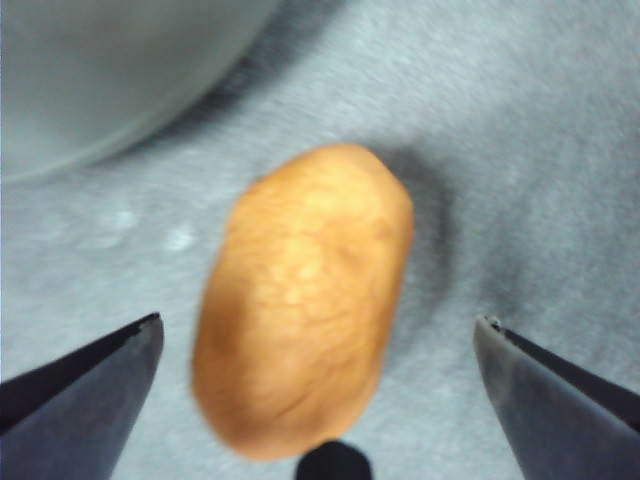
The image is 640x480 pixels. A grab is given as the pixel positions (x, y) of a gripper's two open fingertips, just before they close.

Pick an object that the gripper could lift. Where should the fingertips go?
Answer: [[200, 259], [432, 319]]

